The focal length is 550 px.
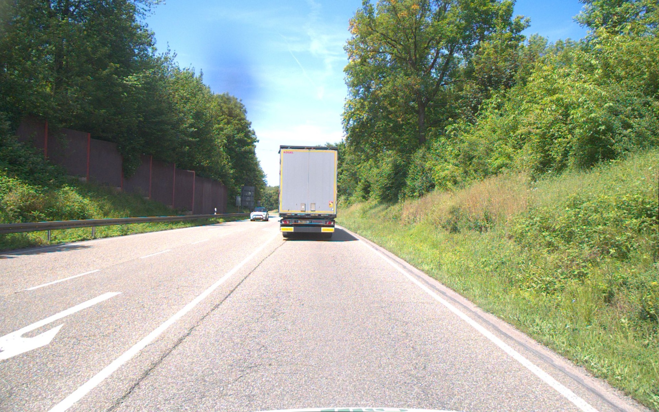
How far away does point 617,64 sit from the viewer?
48.7 feet

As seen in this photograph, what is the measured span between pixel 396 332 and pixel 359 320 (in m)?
0.84

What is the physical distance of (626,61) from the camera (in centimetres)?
1452

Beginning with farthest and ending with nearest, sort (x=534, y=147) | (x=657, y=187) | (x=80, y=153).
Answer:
(x=80, y=153) > (x=534, y=147) > (x=657, y=187)

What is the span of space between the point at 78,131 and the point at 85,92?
2.67 meters

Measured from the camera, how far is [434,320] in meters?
7.55

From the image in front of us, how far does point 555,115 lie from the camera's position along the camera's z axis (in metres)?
16.9

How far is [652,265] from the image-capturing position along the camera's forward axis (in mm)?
7717

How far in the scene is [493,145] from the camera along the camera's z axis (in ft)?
78.3

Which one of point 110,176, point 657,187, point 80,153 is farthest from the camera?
point 110,176

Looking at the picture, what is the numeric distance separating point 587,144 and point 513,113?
8324mm

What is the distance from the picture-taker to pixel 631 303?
7.54 meters

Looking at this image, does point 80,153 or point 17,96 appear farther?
point 80,153

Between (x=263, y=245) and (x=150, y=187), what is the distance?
25.7 m

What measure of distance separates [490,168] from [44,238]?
18016mm

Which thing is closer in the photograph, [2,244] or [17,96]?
[2,244]

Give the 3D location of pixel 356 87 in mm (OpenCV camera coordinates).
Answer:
(1642, -8313, 41872)

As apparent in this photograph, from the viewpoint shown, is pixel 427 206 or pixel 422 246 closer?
pixel 422 246

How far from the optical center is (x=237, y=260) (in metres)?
15.2

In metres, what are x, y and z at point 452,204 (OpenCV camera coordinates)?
(4.45, 0.08, 20.94)

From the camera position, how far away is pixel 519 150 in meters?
18.9

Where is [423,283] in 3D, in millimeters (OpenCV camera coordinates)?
(1808, 1576, 11334)

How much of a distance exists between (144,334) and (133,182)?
37.2m
